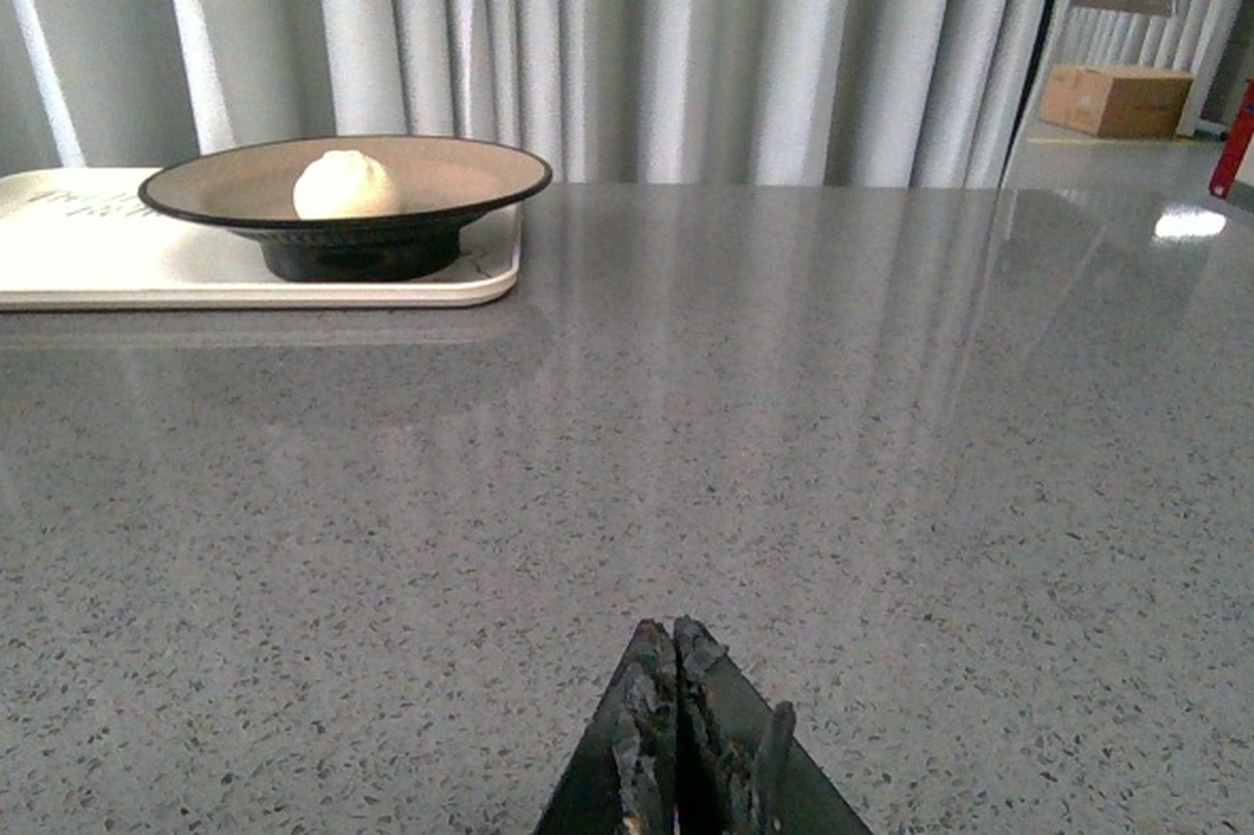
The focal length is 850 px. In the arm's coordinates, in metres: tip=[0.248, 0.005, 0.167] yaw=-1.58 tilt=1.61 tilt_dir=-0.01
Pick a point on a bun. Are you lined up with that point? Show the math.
Bun: pixel (343, 185)
Spot straight below the gripper: below the image
Gap right in the image ≈ -0.138 m
Gap up in the image ≈ 0.384 m
Image right, in the arm's axes = (cos(yaw), sin(yaw)) = (cos(-1.58), sin(-1.58)) = (-0.009, -1.000)
Image up, in the arm's axes = (-sin(yaw), cos(yaw)) = (1.000, -0.009)
Move = gap right · image right + gap up · image up = -0.138 · (-0.009, -1.000) + 0.384 · (1.000, -0.009) = (0.385, 0.135) m
Goal = tip + move = (0.248, 0.005) + (0.385, 0.135) = (0.633, 0.140) m
Length of the move = √(0.385² + 0.135²) = 0.408 m
Lined up (within 0.02 m)? 0.408 ≥ 0.02, so no
